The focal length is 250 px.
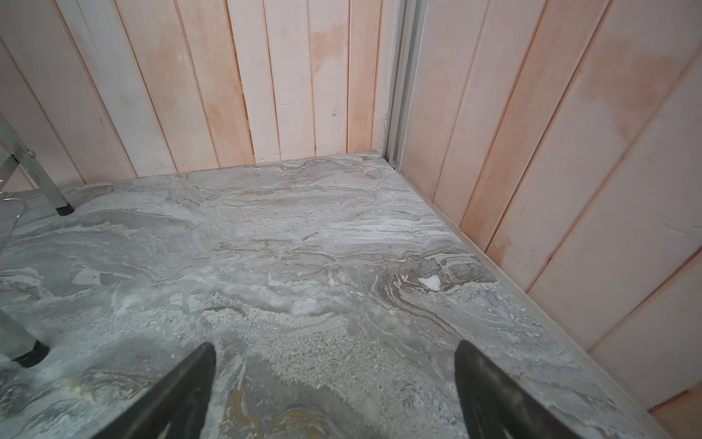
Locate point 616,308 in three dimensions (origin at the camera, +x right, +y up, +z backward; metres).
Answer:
(0.228, -0.070, -0.199)

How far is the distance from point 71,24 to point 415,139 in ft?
1.704

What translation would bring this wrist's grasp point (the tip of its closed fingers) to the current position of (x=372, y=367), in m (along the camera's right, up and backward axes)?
(0.028, -0.062, -0.100)

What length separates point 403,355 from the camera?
0.662ft

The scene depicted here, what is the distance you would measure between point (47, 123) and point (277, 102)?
0.343 metres

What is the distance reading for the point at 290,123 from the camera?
1.475 ft

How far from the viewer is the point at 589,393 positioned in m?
0.185

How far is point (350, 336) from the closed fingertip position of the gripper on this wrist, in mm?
129

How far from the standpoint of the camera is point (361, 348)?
0.207 m

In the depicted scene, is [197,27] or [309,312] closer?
[309,312]

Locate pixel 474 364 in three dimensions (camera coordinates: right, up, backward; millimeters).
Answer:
(47, -47, -83)

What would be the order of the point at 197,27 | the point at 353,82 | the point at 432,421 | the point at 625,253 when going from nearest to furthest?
the point at 432,421
the point at 625,253
the point at 197,27
the point at 353,82

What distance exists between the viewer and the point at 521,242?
270mm

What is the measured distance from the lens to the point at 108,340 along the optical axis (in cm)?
21.3

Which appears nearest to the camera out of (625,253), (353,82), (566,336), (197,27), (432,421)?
(432,421)

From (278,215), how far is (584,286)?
337mm

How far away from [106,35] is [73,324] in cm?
35.6

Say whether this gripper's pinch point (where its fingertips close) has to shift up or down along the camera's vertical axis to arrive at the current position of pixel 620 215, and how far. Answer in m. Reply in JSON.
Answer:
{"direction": "up", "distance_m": 0.051}

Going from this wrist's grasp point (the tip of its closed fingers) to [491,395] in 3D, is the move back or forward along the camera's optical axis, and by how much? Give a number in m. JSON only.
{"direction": "back", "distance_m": 0.021}

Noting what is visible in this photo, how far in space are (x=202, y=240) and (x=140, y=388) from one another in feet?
0.516

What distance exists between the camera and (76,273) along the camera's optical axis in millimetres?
270

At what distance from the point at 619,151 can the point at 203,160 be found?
529 millimetres

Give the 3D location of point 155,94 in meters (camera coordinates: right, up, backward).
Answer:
(-0.284, 0.179, -0.384)

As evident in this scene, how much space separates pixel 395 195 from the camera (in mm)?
390

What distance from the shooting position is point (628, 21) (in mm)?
178

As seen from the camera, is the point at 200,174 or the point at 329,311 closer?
the point at 329,311
